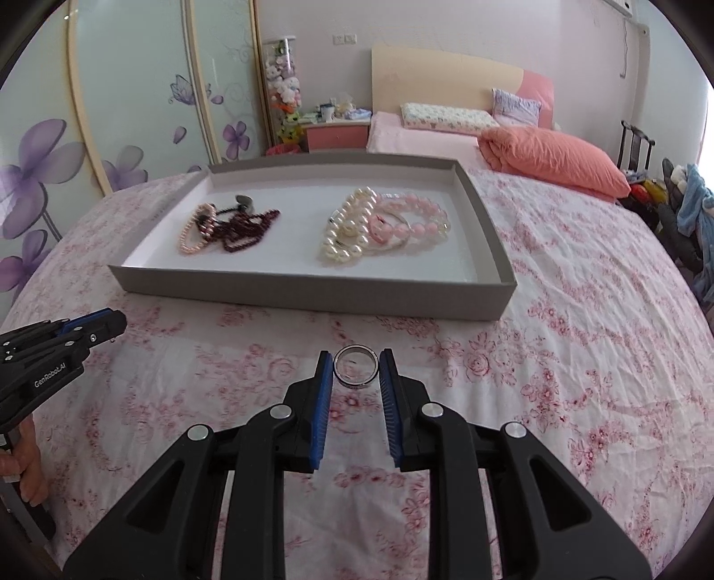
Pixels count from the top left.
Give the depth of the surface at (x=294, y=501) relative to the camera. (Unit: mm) ~100 mm
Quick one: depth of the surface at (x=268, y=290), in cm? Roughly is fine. ~17 cm
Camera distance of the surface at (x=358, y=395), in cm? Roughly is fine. ~14 cm
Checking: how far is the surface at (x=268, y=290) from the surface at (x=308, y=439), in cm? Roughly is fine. ~11 cm
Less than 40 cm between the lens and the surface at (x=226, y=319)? Yes
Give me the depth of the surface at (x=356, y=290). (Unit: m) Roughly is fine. ~0.16 m
